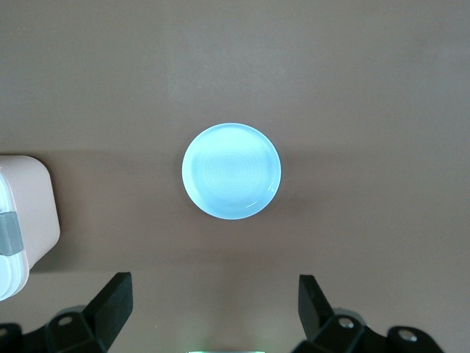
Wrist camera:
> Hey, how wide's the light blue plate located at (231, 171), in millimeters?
Approximately 186 mm.
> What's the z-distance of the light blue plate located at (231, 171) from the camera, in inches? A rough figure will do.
Close to 21 in.
